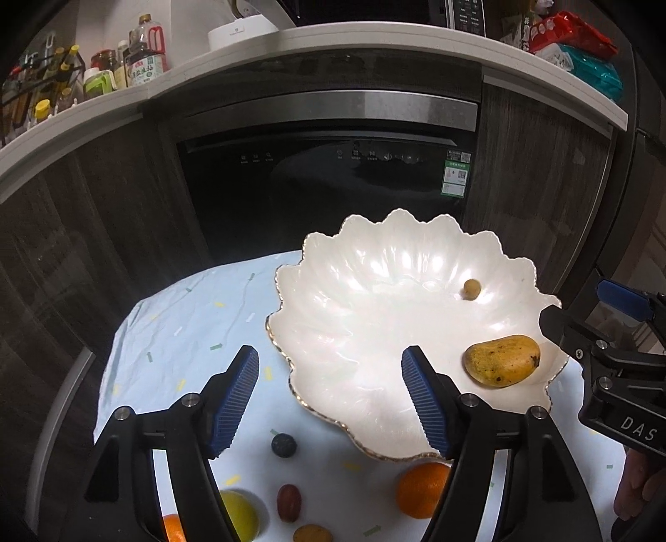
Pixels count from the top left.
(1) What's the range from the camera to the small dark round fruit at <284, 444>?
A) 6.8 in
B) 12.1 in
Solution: A) 6.8 in
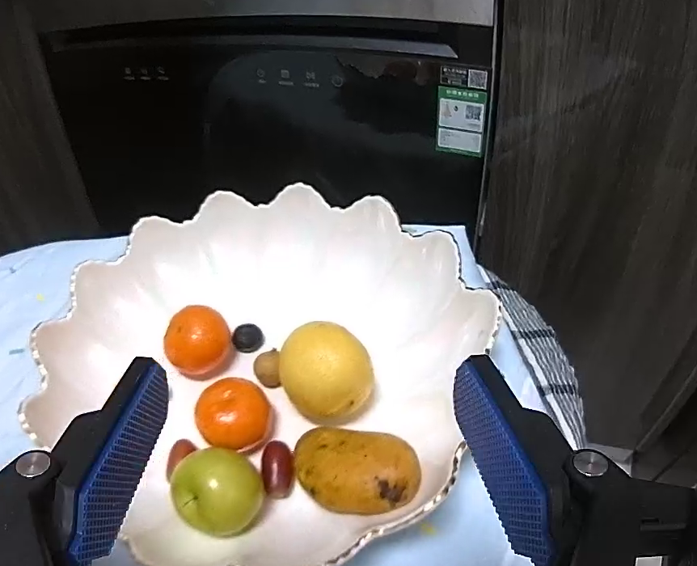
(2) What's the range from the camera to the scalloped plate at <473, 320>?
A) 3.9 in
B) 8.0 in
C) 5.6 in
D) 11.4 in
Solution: D) 11.4 in
